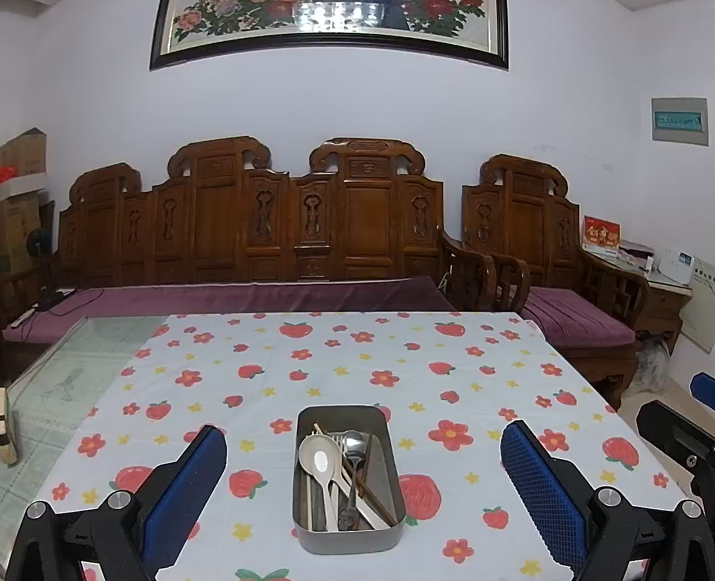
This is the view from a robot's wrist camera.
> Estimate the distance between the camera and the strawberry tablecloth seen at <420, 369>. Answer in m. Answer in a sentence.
The depth at the strawberry tablecloth seen at <420, 369> is 0.66 meters.
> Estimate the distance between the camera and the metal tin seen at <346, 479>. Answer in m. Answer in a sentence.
The depth at the metal tin seen at <346, 479> is 0.39 meters.
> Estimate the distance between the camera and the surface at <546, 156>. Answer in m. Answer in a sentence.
The depth at the surface at <546, 156> is 1.52 meters.
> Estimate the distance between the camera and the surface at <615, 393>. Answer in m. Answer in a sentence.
The depth at the surface at <615, 393> is 1.14 meters.
